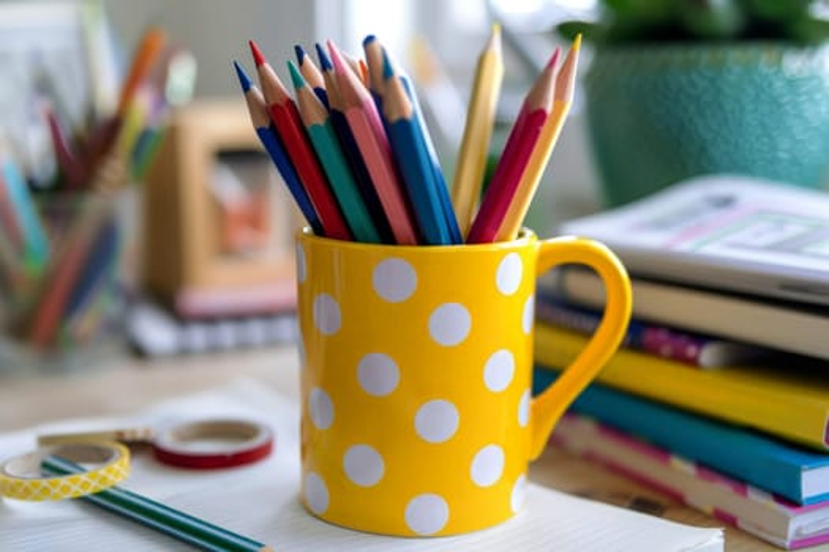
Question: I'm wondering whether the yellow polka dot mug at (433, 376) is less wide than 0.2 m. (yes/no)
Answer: Yes.

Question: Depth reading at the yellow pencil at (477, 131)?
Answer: Approx. 0.613 m.

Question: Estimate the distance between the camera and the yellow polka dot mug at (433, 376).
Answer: Approx. 0.584 m.

